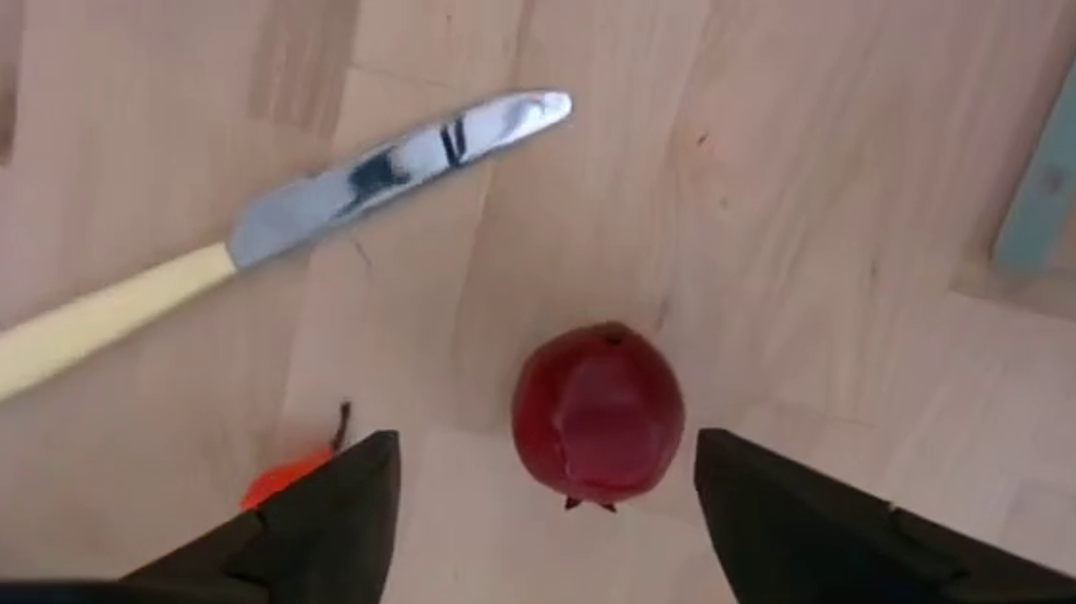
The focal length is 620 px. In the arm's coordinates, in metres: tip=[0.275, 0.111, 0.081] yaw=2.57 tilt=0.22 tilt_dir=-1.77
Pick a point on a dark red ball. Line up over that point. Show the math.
Dark red ball: pixel (597, 415)
Spot straight below the gripper: (542, 392)
Error right in the image ≈ 0.014 m
Error up in the image ≈ -0.004 m
Image right, in the arm's axes = (cos(yaw), sin(yaw)) = (cos(2.57), sin(2.57)) = (-0.841, 0.541)
Image up, in the arm's axes = (-sin(yaw), cos(yaw)) = (-0.541, -0.841)
Move = error right · image right + error up · image up = 0.014 · (-0.841, 0.541) + (-0.004) · (-0.541, -0.841) = (-0.010, 0.011) m
Target = tip + move = (0.275, 0.111) + (-0.010, 0.011) = (0.265, 0.122) m
Distance to move = √((-0.010)² + 0.011²) = 0.015 m
Lined up to begin with (within 0.02 m)? 0.015 < 0.02, so yes
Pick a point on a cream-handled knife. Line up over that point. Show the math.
Cream-handled knife: pixel (215, 250)
Spot straight below the gripper: (542, 392)
Error right in the image ≈ -0.097 m
Error up in the image ≈ 0.035 m
Image right, in the arm's axes = (cos(yaw), sin(yaw)) = (cos(2.57), sin(2.57)) = (-0.841, 0.541)
Image up, in the arm's axes = (-sin(yaw), cos(yaw)) = (-0.541, -0.841)
Move = error right · image right + error up · image up = -0.097 · (-0.841, 0.541) + 0.035 · (-0.541, -0.841) = (0.063, -0.082) m
Target = tip + move = (0.275, 0.111) + (0.063, -0.082) = (0.338, 0.029) m
Distance to move = √(0.063² + (-0.082)²) = 0.103 m
Lined up to begin with (within 0.02 m)? 0.103 ≥ 0.02, so no
